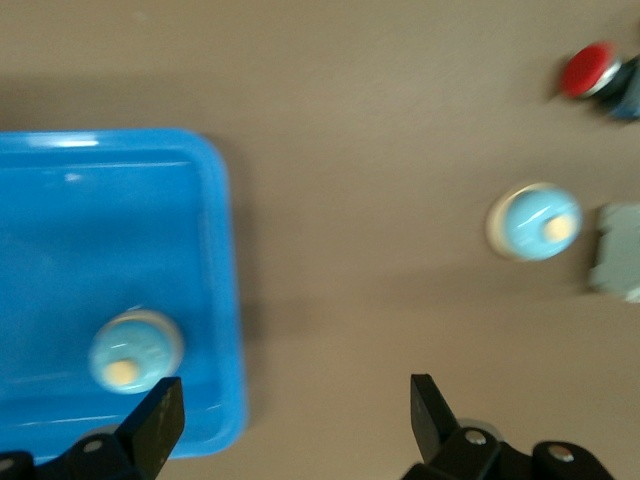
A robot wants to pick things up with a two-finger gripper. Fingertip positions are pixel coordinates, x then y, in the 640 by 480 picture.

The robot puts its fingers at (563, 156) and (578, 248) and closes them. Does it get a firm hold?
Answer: No

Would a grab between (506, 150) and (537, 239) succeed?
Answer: No

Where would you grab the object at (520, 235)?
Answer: [[511, 269], [544, 173]]

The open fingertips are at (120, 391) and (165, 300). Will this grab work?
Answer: Yes

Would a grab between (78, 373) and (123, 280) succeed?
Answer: No

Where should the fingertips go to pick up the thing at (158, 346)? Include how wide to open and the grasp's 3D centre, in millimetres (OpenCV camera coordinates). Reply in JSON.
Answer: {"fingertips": [[95, 316], [187, 373]], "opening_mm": 86, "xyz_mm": [-146, 85, 312]}

